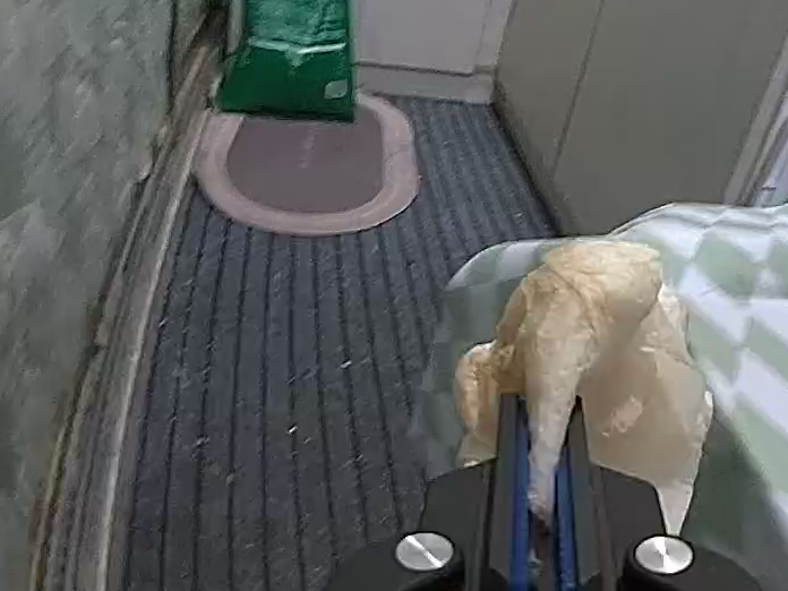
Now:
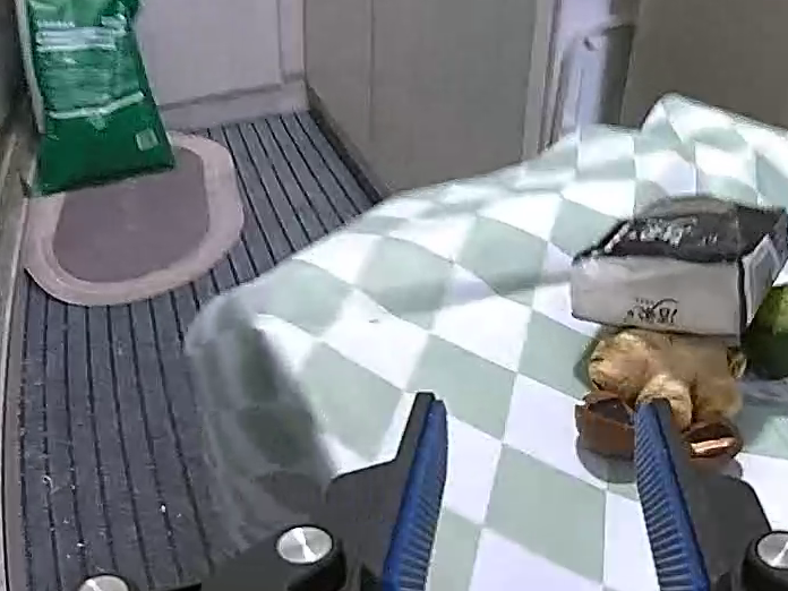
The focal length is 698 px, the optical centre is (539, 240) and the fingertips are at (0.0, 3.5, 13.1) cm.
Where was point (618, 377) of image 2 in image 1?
out of view
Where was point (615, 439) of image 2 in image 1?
out of view
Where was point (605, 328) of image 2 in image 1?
out of view
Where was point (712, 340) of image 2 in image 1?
out of view
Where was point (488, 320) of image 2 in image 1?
[785, 315]
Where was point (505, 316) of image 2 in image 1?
out of view
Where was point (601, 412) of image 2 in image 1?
out of view
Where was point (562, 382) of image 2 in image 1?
out of view
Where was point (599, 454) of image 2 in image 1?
out of view
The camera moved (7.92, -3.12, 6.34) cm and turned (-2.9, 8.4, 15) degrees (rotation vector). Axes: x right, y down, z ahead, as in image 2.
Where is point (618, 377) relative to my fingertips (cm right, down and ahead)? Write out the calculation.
Same point in image 1: out of view, so can't triangulate
Estimated depth ≈ 19.2 cm
Right of the camera = (x - centre x) × depth / focal length = (618 - 539) × 19.2 / 698 = 2.2 cm
Down from the camera = (y - centre y) × depth / focal length = (377 - 240) × 19.2 / 698 = 3.8 cm
From the fingertips = (right, down, depth) - fingertips = (2.2, 3.8, 19.2) - (0.0, 3.5, 13.1) = (2.2, 0.3, 6.1) cm
Between the fingers? no
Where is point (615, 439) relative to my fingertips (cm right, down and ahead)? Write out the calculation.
Same point in image 1: out of view, so can't triangulate
Estimated depth ≈ 17.9 cm
Right of the camera ≈ 2.0 cm
Down from the camera ≈ 5.3 cm
From the fingertips = (right, down, depth) - fingertips = (2.0, 5.3, 17.9) - (0.0, 3.5, 13.1) = (2.0, 1.8, 4.8) cm
Between the fingers? no
